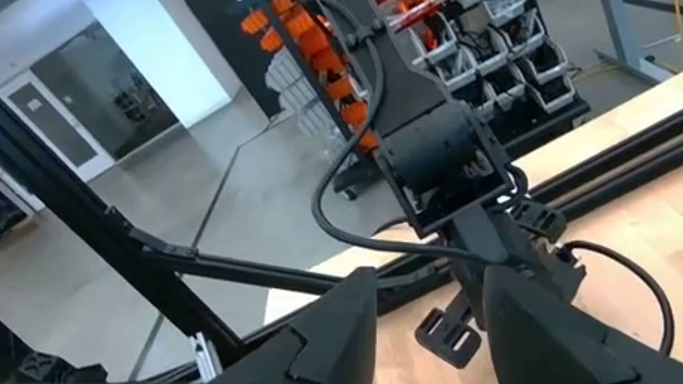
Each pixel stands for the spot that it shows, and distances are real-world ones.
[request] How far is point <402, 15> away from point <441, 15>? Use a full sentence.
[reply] Point <402, 15> and point <441, 15> are 0.17 m apart.
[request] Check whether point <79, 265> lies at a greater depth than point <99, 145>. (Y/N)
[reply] N
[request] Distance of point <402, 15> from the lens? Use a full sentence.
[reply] From where the picture was taken, point <402, 15> is about 2.02 m away.
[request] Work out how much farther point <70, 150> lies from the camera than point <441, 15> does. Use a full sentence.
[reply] Depth-wise, point <70, 150> exceeds point <441, 15> by 3.52 m.
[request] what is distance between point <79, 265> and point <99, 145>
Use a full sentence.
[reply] In the real scene, point <79, 265> and point <99, 145> are separated by 1.54 m, point to point.
